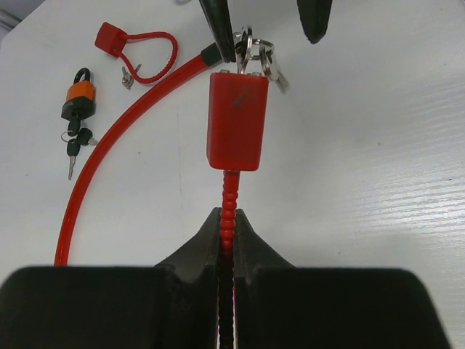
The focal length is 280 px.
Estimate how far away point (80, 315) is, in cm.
3.1
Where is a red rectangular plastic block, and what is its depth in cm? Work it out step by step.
Pixel: (237, 94)
Endpoints: (230, 169), (240, 74)
Apparent size = √((240 − 230)² + (169 − 74)²) = 96 px
Actual size ≈ 3.0 cm
Depth = focal length × actual size / apparent size = 280 × 3.0 / 96 = 8.8 cm
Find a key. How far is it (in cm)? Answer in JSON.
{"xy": [73, 148], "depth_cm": 36.3}
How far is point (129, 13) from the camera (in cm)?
36.8
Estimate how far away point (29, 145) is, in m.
0.44
